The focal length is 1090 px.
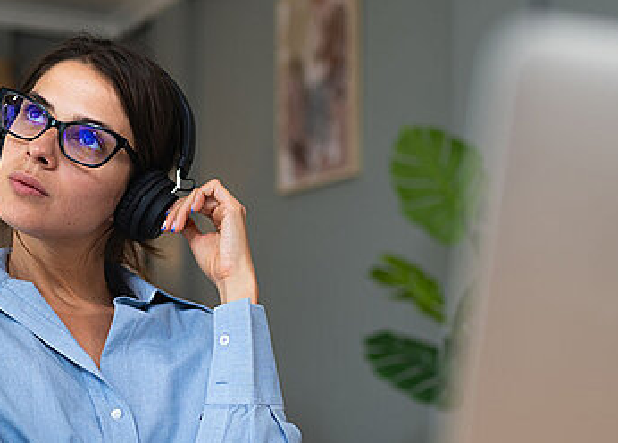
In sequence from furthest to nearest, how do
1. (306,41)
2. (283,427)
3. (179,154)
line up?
1. (306,41)
2. (179,154)
3. (283,427)

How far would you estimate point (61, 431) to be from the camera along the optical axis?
1219mm

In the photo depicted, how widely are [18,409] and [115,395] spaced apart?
13 cm

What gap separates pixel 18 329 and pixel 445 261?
7.26 feet

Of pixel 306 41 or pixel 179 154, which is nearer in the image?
pixel 179 154

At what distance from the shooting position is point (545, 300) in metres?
0.38

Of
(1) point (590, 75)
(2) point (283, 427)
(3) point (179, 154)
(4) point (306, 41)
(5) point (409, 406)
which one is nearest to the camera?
(1) point (590, 75)

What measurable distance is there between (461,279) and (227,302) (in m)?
1.66

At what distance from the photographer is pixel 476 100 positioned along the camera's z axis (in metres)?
3.12

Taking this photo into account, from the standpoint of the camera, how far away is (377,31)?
3.82 metres

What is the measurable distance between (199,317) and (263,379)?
0.62 ft

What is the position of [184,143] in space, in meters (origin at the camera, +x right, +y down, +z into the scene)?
(-0.18, -0.11, 1.59)

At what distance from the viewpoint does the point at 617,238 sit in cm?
39

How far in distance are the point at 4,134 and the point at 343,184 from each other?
2502 mm

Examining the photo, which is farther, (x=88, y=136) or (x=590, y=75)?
(x=88, y=136)

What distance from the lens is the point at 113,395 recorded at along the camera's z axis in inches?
51.0

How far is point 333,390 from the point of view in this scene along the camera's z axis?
13.0ft

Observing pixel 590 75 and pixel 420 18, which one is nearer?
pixel 590 75

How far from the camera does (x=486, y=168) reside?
37 cm

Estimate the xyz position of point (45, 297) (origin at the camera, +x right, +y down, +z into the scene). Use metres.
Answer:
(-0.35, 0.10, 1.43)

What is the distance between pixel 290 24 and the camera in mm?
4300

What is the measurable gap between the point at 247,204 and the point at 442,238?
6.70 feet

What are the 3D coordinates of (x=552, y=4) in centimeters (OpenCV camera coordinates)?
(68, -61, 310)
